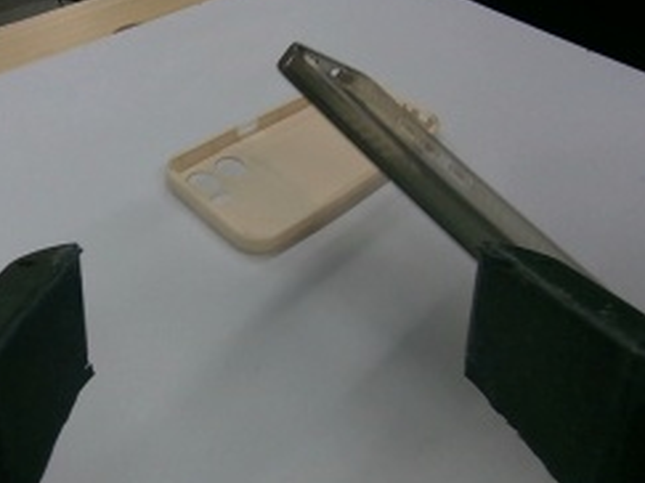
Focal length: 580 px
[request] In this image, is the surface at (330, 136) over 30 inches away from the camera? Return JSON.
[reply] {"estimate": false}
[request] In this image, is the surface at (513, 152) over 10 inches away from the camera? Return JSON.
[reply] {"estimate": true}
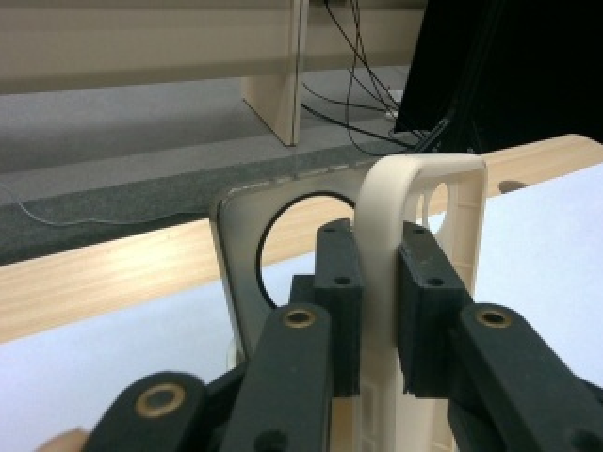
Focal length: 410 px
[request] In this image, is the cream phone case seen at (379, 238) over 1.9 inches away from the camera? Return JSON.
[reply] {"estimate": true}
[request] In this image, is the surface at (29, 296) over 5.9 inches away from the camera? Return JSON.
[reply] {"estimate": true}
